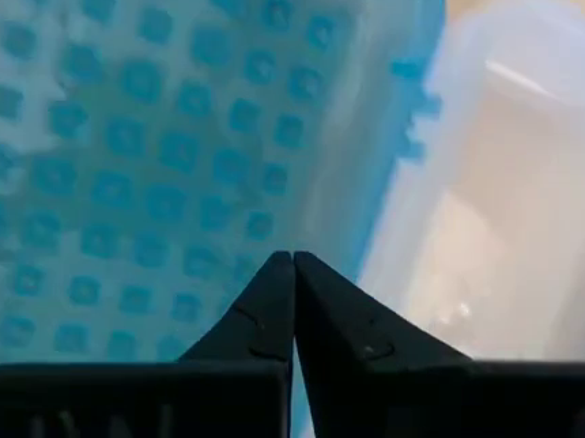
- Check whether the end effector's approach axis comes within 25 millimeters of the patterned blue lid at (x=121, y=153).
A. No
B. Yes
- A
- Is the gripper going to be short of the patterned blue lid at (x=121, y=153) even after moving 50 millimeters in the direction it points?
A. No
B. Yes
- A
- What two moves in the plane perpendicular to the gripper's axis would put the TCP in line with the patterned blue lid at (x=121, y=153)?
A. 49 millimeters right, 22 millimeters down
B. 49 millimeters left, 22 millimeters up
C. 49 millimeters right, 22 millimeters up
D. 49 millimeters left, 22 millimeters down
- B
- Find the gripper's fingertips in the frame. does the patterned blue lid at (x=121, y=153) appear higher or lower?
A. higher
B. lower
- A
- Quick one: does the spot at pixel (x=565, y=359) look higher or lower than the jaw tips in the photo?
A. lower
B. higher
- A
